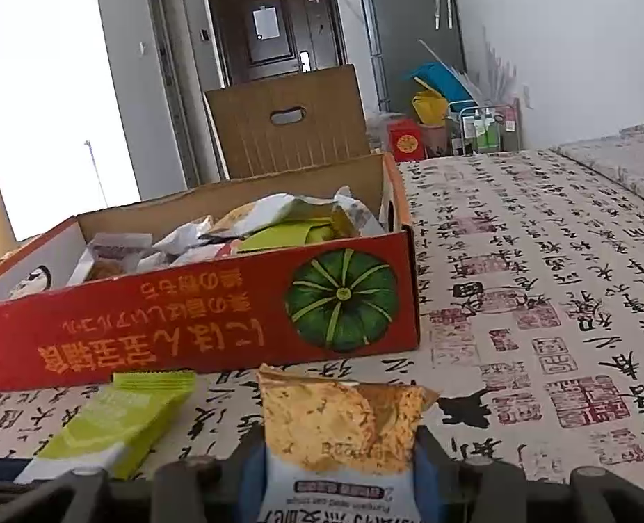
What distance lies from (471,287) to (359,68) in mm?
4598

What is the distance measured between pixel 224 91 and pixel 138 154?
1860mm

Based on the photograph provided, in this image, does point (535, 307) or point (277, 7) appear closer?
point (535, 307)

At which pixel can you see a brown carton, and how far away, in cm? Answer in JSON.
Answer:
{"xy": [290, 121], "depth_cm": 128.2}

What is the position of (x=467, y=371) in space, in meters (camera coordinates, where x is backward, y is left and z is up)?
(-0.248, -0.072, -0.054)

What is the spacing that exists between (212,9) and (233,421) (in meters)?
4.980

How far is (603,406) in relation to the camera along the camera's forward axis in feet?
0.654

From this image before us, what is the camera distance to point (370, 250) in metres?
0.252

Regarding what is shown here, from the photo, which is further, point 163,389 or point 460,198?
point 460,198

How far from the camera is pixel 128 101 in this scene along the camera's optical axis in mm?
2813

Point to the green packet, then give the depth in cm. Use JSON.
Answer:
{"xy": [116, 427], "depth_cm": 21.5}

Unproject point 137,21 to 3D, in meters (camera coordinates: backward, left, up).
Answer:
(-2.988, 1.205, 1.597)

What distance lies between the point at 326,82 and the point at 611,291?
44.12 inches

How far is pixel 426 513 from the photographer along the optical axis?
9.7 centimetres

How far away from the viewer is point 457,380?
0.795ft

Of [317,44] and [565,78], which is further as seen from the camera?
[317,44]

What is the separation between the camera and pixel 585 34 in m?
1.188

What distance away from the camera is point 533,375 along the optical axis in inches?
9.21

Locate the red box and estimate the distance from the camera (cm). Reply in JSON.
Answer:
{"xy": [172, 330], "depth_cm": 27.8}

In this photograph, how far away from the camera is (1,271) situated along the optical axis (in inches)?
14.47
